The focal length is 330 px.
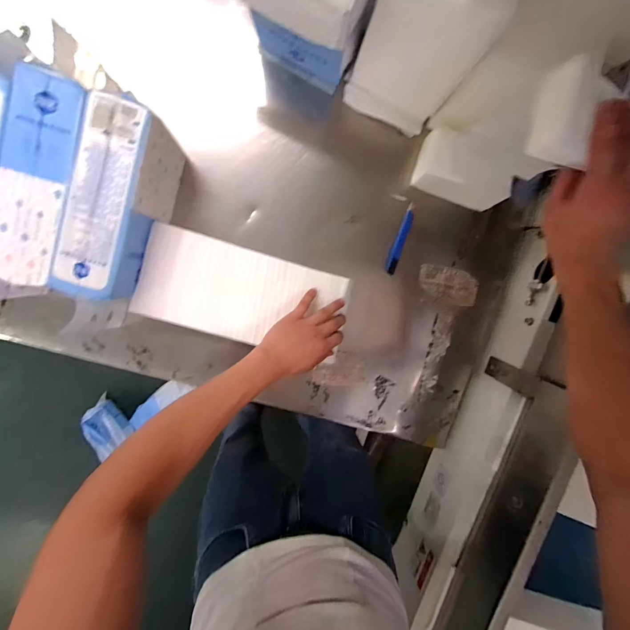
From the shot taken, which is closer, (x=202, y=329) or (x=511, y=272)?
(x=202, y=329)

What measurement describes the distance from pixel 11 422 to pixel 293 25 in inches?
77.60

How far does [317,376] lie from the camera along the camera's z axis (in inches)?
26.63

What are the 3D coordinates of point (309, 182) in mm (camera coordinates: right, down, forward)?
(-11, -253, 631)

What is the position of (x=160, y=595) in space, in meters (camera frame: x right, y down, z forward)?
(-0.322, 0.586, 0.691)

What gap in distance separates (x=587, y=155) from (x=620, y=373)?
0.22 metres

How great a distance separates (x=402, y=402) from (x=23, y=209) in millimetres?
710

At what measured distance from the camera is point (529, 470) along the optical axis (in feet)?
1.83

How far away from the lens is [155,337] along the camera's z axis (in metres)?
0.64

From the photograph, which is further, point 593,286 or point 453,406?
point 453,406

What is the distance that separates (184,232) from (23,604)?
454mm

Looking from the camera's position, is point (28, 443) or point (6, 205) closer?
point (6, 205)

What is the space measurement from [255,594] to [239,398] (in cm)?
24.0

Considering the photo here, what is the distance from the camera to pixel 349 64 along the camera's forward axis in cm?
55.6

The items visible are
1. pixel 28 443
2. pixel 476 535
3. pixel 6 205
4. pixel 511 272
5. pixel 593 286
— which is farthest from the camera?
pixel 28 443

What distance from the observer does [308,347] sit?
0.52m

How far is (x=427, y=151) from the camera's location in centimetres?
60.4

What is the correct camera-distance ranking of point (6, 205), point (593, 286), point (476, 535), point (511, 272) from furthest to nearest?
1. point (511, 272)
2. point (476, 535)
3. point (6, 205)
4. point (593, 286)

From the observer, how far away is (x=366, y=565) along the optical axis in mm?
476

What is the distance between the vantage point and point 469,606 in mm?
598

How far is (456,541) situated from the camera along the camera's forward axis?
2.140 feet

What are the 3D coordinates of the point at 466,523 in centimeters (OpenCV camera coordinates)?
(29.7, 40.7, 64.6)

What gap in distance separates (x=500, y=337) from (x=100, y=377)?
75.40 inches
